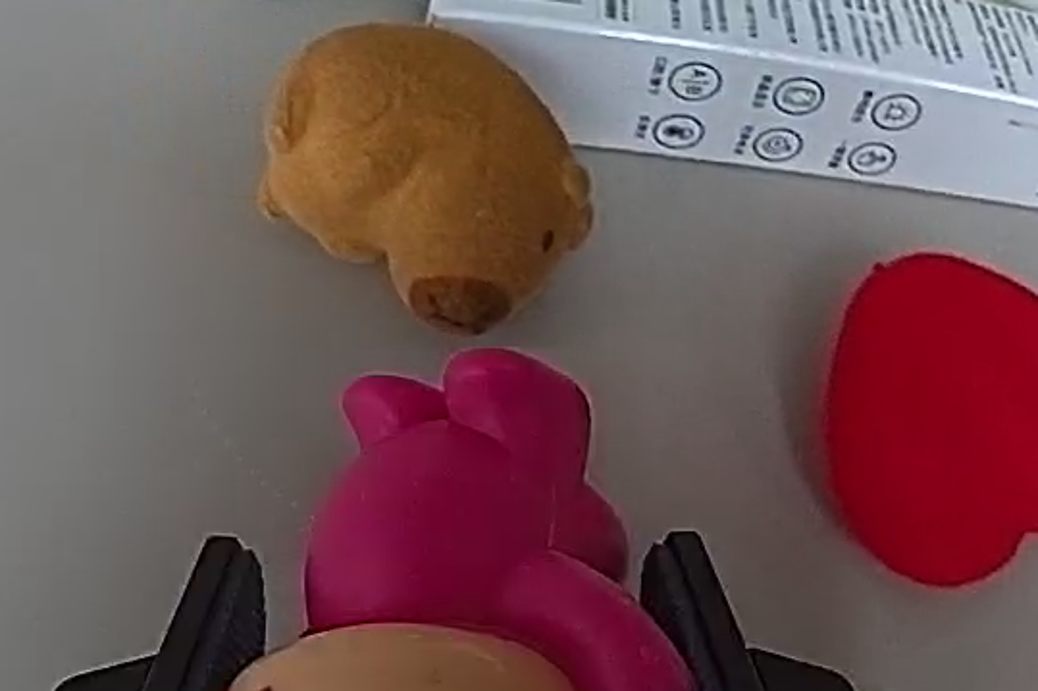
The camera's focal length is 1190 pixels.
With y pointing up, when moving the mouse from the red heart located at (985, 434) to the brown plush located at (426, 164), is the vertical offset negative or positive?
Positive

If a divider were set up midway between the brown plush located at (426, 164) and the red heart located at (985, 434), which compartment would the brown plush located at (426, 164) end up in, from the camera's view: right or left?
Left

If the arm was aimed at the brown plush located at (426, 164) but stopped at the red heart located at (985, 434), on which side of its target did it miss, left or right?
Right

